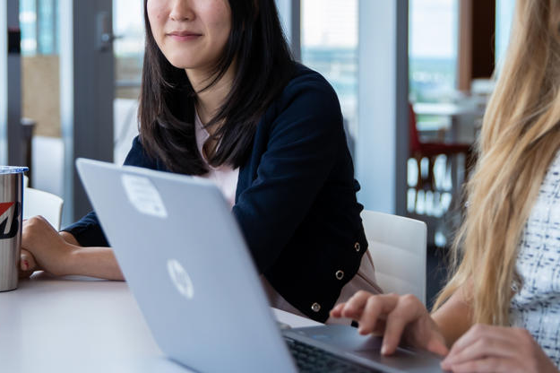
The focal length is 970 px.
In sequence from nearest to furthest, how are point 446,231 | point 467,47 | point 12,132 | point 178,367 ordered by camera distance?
point 178,367
point 12,132
point 446,231
point 467,47

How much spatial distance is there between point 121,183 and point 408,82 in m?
3.40

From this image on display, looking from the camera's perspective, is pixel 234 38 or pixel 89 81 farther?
pixel 89 81

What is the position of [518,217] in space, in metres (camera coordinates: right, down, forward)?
(0.32, 0.04, 1.31)

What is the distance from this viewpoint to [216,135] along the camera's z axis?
1.79 metres

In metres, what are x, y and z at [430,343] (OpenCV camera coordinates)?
(0.16, 0.17, 1.06)

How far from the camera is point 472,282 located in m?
1.38

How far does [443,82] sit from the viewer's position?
10.7 m

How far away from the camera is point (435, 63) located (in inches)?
421

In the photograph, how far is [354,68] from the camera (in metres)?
4.34

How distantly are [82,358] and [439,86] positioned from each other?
995cm

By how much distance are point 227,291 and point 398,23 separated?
3.39 metres

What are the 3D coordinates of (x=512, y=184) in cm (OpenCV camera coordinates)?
(32, 0, 133)

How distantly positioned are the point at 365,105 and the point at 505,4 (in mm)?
6490

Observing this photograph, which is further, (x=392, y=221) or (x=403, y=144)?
(x=403, y=144)

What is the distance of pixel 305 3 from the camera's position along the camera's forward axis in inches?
169

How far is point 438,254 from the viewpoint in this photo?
215 inches

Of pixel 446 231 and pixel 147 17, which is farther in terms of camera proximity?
pixel 446 231

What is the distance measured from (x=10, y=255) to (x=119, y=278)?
7.0 inches

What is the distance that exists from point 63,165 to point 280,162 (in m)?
2.38

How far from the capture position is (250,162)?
172cm

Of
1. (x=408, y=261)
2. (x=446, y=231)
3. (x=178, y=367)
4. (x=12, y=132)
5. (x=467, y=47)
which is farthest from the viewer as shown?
(x=467, y=47)

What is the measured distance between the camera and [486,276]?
132 cm
